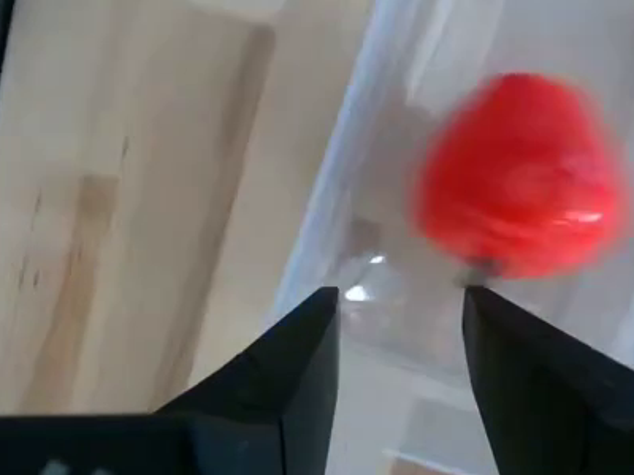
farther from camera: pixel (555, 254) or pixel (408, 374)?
Pixel (408, 374) is further.
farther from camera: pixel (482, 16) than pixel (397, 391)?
no
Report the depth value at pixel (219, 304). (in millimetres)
Its depth is about 203 millimeters.
